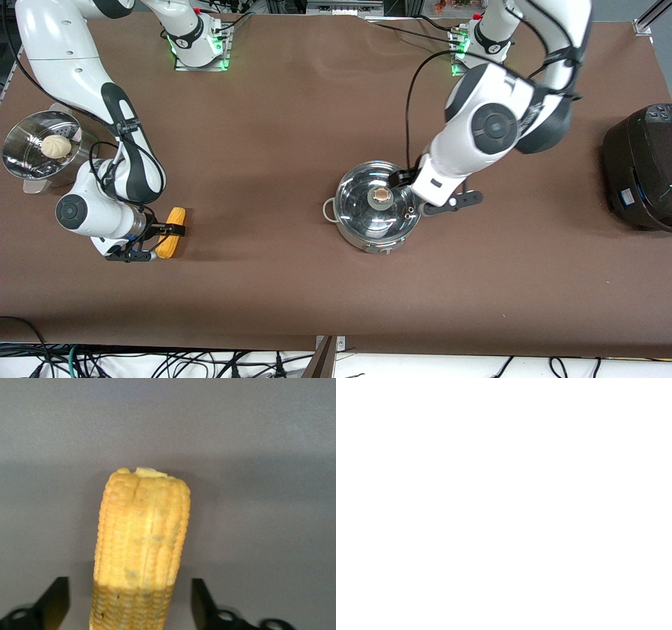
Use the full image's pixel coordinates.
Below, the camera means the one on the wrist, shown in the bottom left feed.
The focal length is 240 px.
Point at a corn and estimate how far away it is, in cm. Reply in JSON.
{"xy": [140, 548], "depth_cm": 12.3}
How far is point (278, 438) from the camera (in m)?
0.150
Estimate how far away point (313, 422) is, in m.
0.147
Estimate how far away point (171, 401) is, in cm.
15.0
